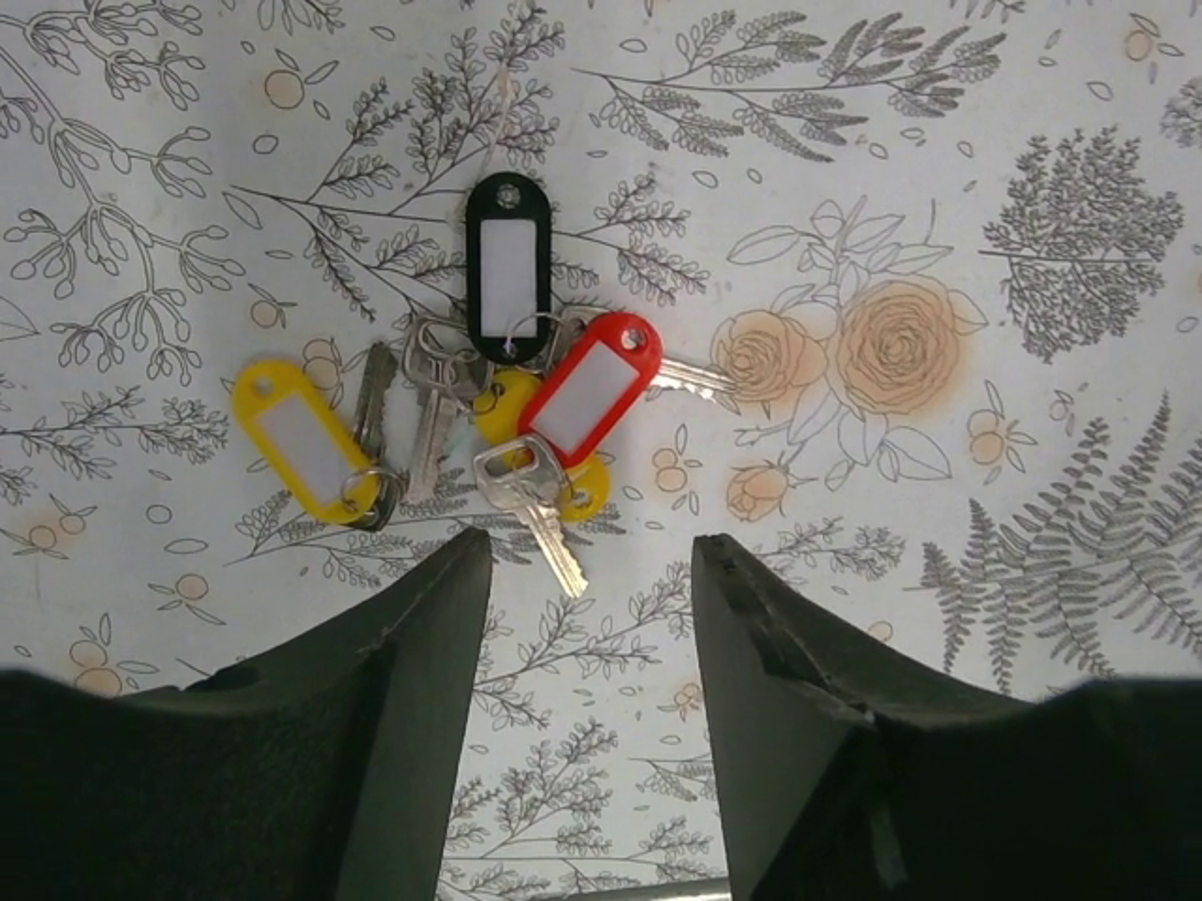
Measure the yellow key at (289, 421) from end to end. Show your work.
Physical size ≈ 4.8 cm
Opposite edges: (249, 367), (358, 515)
Size in the image = √((358 − 249)² + (515 − 367)²) = 184 px
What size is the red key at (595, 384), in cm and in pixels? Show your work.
Physical size ≈ 4.1 cm
Opposite edges: (550, 442), (645, 321)
Size in the image = √((645 − 550)² + (442 − 321)²) = 154 px
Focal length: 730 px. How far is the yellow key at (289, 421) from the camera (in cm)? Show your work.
Distance = focal length × physical size / size in the image = 730 × 4.8 / 184 = 19.0 cm
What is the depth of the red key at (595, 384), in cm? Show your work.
Distance = focal length × physical size / size in the image = 730 × 4.1 / 154 = 19.4 cm
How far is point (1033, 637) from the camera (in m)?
0.240
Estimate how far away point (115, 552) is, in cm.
20.0
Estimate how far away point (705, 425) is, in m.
0.209
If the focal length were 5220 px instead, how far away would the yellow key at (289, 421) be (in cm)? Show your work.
Distance = focal length × physical size / size in the image = 5220 × 4.8 / 184 = 136.2 cm
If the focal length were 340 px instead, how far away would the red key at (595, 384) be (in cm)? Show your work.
Distance = focal length × physical size / size in the image = 340 × 4.1 / 154 = 9.1 cm
